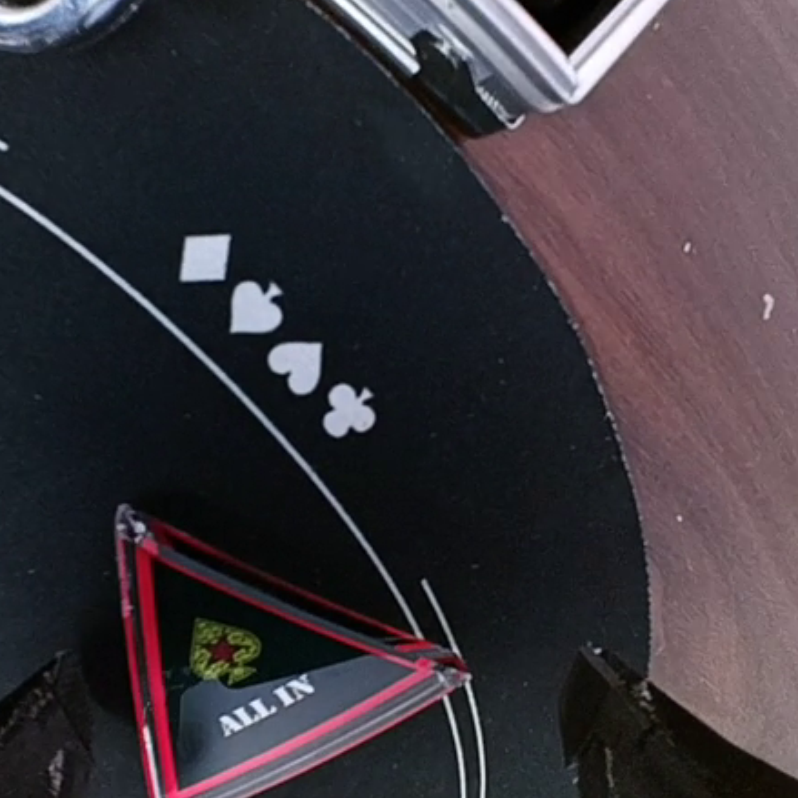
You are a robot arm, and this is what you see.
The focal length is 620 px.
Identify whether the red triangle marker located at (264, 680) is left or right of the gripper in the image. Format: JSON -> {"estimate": "left"}
